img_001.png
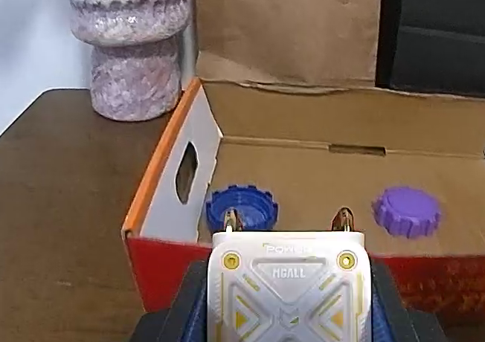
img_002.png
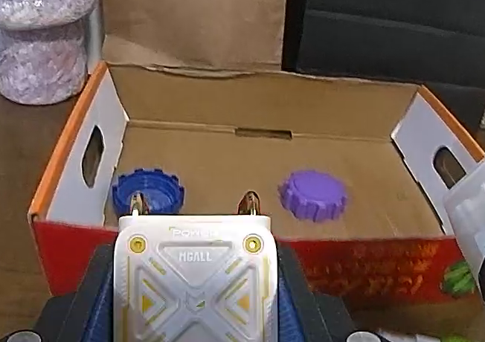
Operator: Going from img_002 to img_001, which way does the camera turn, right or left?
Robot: left
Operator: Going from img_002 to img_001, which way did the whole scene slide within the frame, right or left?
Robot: right
